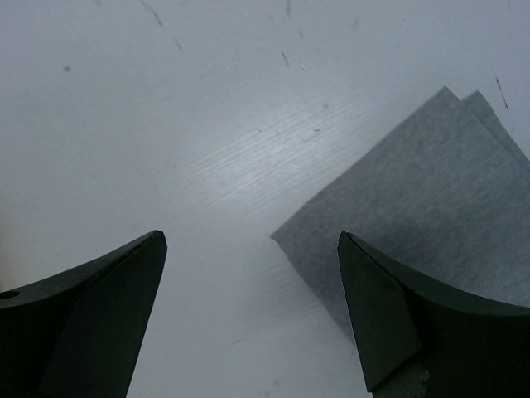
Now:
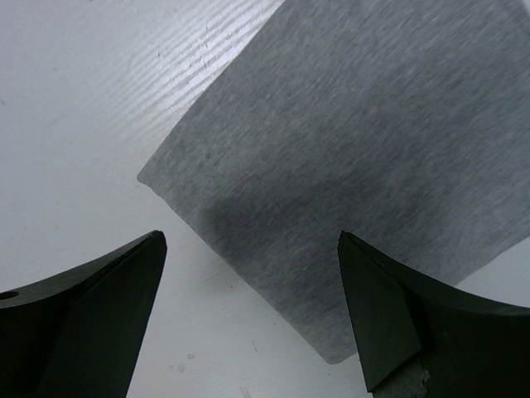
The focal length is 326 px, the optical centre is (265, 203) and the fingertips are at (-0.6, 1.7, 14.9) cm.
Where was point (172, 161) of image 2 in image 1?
[297, 227]
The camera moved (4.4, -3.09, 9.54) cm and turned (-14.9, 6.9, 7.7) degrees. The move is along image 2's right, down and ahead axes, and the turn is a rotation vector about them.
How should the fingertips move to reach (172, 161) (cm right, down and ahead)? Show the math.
Match in image 1: (297, 227)
Lens distortion: small
Corrected for the turn = (297, 227) rotated by (14.9, -6.9, -7.7) degrees = (255, 140)
Shift in x = 255 − 172 = 83 px
Pixels from centre = 255 − 265 = -10 px
Depth = (focal length × move right − pixels from centre × move ahead) / shift = (326 × 4.4 − (-10) × 9.54) / 83 = (1434.4 − (-95.4)) / 83 = 1529.8 / 83 = 18.4 cm
Right of the camera = (x − centre x) × depth / focal length = (172 − 265) × 18.4 / 326 = -5.2 cm
Down from the camera = (y − centre y) × depth / focal length = (161 − 203) × 18.4 / 326 = -2.4 cm
Offset = (right, down, depth) − fingertips = (-5.2, -2.4, 18.4) − (-0.6, 1.7, 14.9) = (-4.6, -4.1, 3.5) cm
If I closed now, would that point be between the fingertips? no
